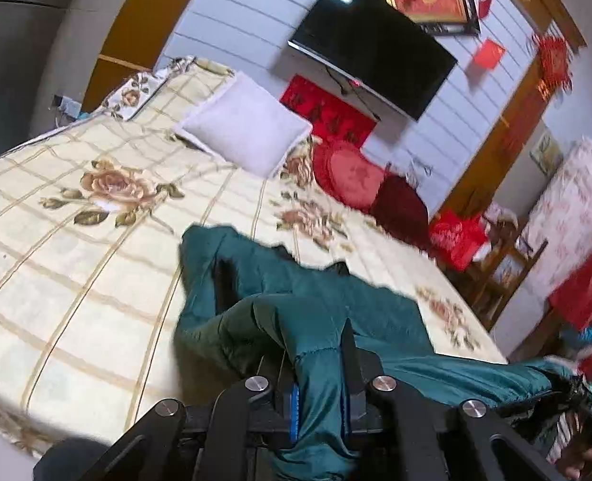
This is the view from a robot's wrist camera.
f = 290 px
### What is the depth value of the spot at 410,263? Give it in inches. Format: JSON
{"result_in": 38.9}

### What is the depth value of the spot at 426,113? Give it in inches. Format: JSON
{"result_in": 52.3}

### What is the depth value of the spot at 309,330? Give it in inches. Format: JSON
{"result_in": 4.0}

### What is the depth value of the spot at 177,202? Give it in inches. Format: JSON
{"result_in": 21.7}

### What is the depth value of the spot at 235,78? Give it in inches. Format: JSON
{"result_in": 38.7}

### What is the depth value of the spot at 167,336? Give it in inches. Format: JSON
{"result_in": 11.8}

